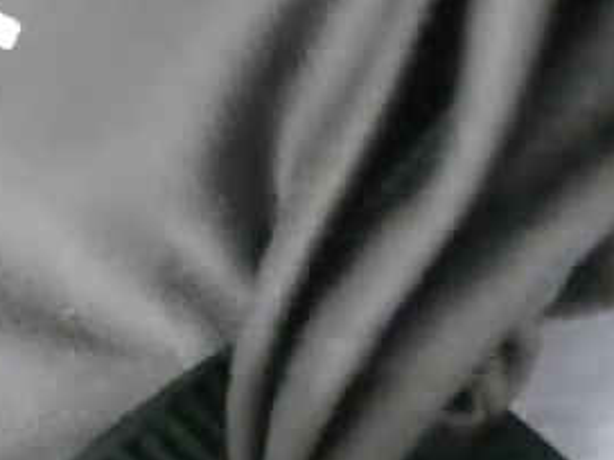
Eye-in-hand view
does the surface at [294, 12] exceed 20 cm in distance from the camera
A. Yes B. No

B

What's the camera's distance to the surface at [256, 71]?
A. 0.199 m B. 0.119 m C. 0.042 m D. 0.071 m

B

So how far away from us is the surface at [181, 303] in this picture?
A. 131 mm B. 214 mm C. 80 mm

A

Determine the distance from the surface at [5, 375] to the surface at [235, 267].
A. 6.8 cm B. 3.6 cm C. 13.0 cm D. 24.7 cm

B

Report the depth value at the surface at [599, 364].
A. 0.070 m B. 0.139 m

B

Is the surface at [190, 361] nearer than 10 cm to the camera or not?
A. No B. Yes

A

